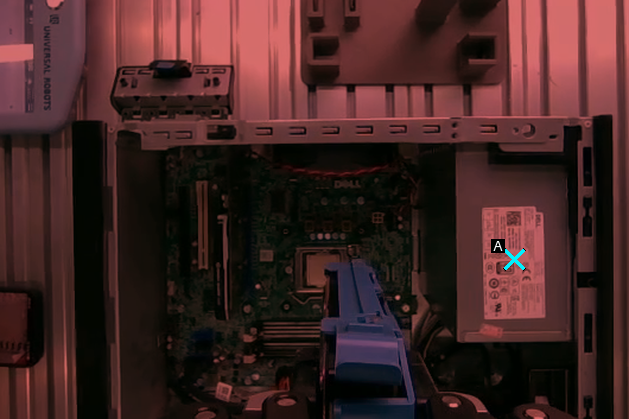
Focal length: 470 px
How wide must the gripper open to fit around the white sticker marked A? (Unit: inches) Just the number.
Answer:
1.6
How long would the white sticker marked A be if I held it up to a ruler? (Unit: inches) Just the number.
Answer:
3.0
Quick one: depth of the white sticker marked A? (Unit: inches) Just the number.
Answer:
12.7
